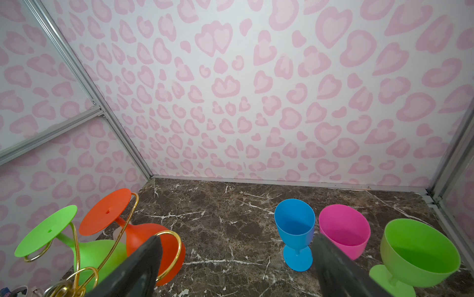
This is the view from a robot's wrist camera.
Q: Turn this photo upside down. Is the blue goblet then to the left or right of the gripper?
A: left
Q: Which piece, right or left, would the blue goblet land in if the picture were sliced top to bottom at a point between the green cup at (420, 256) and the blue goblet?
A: left
